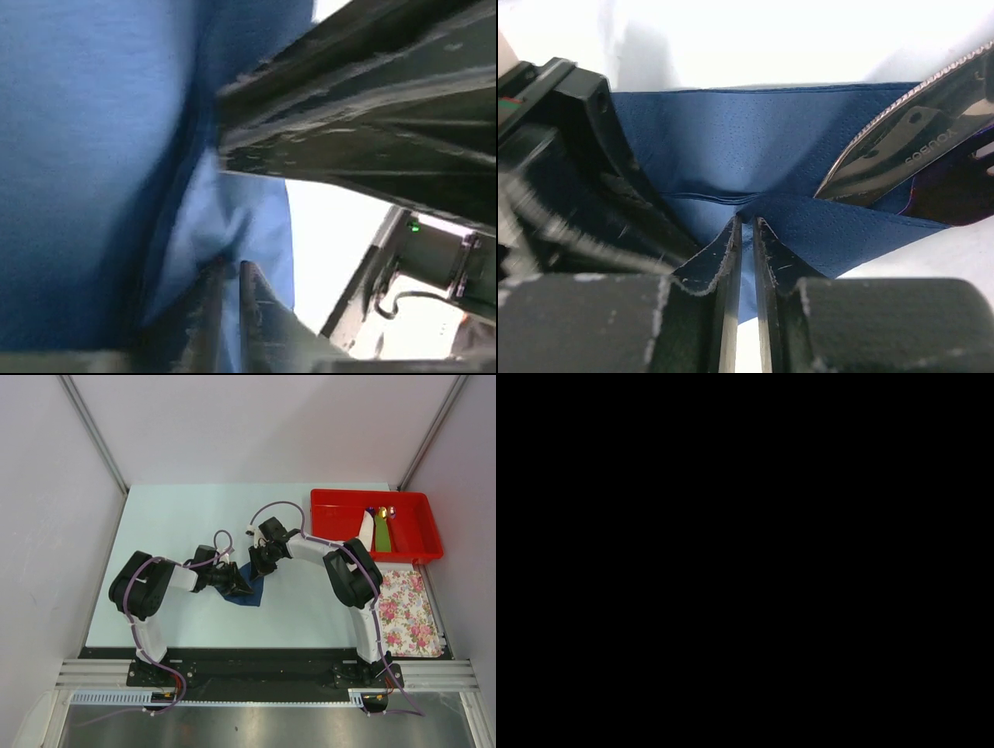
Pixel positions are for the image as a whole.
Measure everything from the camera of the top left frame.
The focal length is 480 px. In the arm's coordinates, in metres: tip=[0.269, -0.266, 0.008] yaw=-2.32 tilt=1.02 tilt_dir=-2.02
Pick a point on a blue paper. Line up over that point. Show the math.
Blue paper: at (54, 136)
Spot straight below the gripper: (215, 267)
Offset right in the image ~ -0.047 m
Offset up in the image ~ 0.067 m
Image right, in the arm's axes = (cos(yaw), sin(yaw)) = (cos(-2.32), sin(-2.32)) = (-0.681, -0.732)
Image up, in the arm's axes = (-sin(yaw), cos(yaw)) = (0.732, -0.681)
Move = offset right * image right + offset up * image up = -0.047 * (-0.681, -0.732) + 0.067 * (0.732, -0.681) = (0.081, -0.011) m
Target = tip + move = (0.269, -0.266) + (0.081, -0.011) = (0.350, -0.277) m
Length of the move = sqrt(0.081**2 + (-0.011)**2) = 0.082 m
Lined up to begin with (within 0.02 m)? 0.082 >= 0.02, so no
